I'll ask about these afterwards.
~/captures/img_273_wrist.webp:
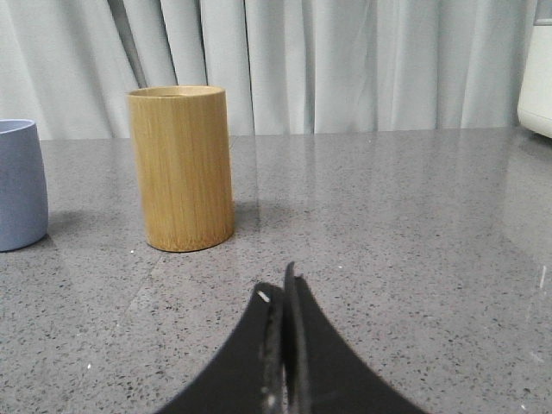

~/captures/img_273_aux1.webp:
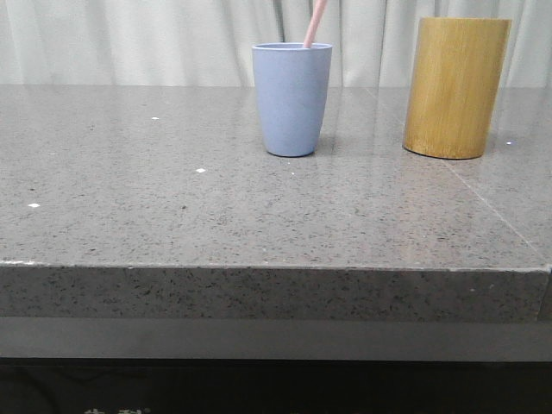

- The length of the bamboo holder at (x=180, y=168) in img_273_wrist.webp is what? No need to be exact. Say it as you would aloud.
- Fifteen centimetres
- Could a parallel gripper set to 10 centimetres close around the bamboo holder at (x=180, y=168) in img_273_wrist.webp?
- Yes
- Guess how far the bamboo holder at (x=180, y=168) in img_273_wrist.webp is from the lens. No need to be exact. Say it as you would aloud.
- Thirty-four centimetres
